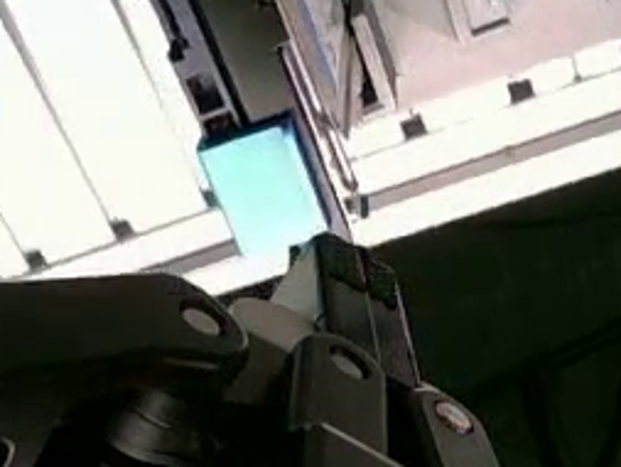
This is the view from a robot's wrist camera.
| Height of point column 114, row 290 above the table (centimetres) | 25 |
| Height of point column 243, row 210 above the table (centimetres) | 16 |
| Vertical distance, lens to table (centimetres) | 35 |
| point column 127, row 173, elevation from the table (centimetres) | 0 |
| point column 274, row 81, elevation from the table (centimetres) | 16 |
